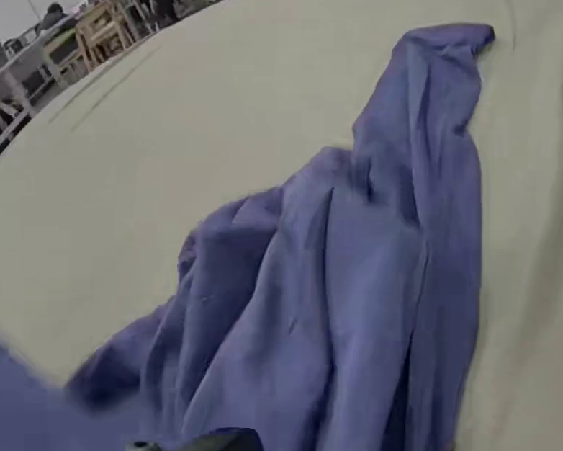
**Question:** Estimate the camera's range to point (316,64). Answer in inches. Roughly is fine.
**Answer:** 18

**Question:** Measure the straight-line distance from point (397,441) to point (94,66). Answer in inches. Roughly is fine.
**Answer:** 232

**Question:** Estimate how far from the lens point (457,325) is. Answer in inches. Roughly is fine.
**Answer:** 7

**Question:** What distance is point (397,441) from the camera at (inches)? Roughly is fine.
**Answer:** 5

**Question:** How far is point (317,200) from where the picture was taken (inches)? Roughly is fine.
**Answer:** 8

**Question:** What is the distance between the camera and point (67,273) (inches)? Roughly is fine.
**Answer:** 16

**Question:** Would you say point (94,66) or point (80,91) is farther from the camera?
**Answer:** point (94,66)

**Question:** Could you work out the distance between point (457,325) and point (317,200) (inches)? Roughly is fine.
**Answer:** 4

